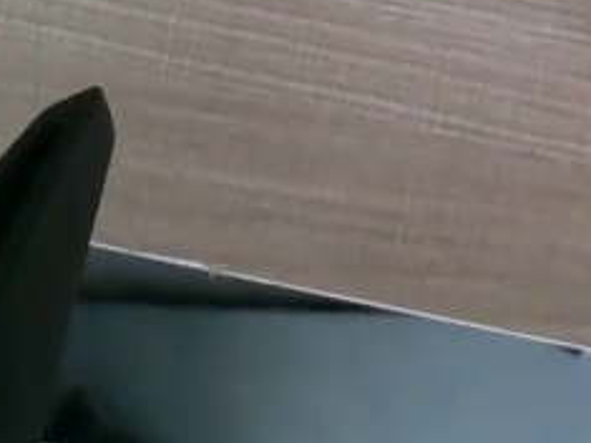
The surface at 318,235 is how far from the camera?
0.279 m
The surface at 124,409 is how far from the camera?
1.068 m
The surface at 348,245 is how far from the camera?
0.278 m
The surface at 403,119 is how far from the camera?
0.275 m
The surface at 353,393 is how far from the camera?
1.045 m
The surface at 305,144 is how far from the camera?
0.278 m
